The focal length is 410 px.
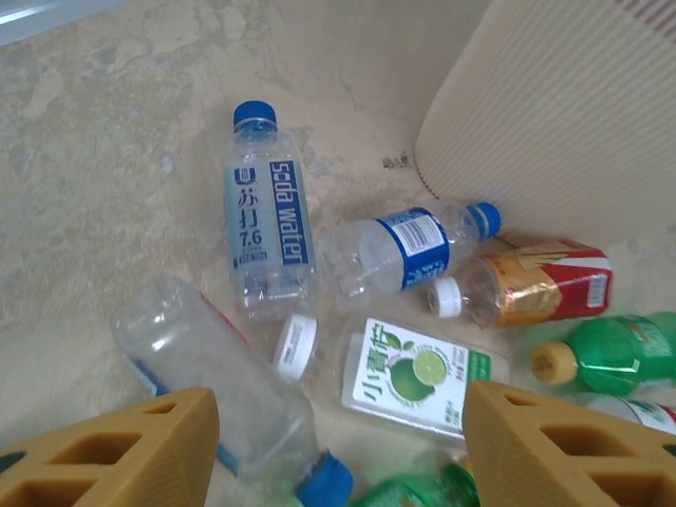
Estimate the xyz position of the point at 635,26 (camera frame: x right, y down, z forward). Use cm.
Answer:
(14.6, -10.8, 19.8)

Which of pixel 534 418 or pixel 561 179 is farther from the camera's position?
pixel 561 179

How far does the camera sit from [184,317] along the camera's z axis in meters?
0.230

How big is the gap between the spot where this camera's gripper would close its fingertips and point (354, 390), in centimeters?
16.1

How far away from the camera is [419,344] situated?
0.888 ft

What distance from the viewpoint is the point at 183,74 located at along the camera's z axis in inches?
13.91

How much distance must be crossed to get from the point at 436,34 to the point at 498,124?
250mm

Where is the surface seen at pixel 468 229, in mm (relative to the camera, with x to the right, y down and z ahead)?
(100, -16, 305)

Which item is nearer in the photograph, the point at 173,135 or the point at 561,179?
the point at 561,179

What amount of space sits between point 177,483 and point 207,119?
318 mm

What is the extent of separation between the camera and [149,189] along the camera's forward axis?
30.4 cm

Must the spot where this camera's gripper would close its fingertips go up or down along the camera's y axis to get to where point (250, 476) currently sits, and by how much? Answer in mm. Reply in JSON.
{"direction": "down", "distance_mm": 85}

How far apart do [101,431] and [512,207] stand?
321 millimetres

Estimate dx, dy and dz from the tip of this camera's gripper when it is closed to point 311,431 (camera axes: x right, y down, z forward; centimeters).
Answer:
(-1.4, 6.8, 13.9)

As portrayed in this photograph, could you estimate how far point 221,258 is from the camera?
0.300 meters

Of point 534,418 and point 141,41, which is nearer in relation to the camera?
point 534,418

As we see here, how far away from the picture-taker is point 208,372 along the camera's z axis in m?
0.224

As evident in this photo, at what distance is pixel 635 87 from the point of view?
21.5 centimetres

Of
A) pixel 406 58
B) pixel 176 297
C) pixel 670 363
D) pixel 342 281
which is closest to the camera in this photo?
pixel 176 297

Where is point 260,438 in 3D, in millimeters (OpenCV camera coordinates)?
(-39, 100, 217)

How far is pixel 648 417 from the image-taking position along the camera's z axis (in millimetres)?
275

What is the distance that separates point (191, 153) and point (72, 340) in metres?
0.159

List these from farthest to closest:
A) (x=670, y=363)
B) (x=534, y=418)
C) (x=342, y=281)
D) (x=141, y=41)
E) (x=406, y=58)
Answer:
(x=406, y=58) > (x=141, y=41) > (x=670, y=363) > (x=342, y=281) > (x=534, y=418)

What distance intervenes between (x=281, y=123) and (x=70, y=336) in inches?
9.06

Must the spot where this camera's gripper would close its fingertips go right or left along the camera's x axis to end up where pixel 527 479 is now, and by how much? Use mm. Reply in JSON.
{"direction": "right", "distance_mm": 30}

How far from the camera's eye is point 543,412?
0.073m

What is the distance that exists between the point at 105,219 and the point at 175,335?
117 mm
